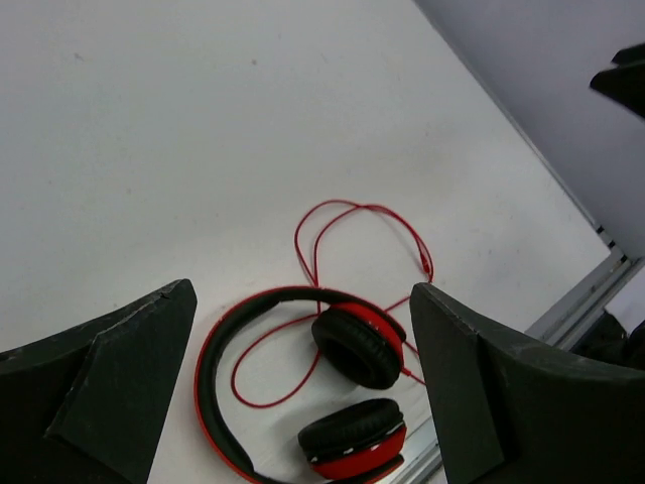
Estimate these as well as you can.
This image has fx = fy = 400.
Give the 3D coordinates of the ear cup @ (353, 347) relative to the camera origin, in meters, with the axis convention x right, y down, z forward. (0.032, 0.086, 0.336)
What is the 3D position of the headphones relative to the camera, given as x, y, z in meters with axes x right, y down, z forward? (0.031, 0.151, 0.300)
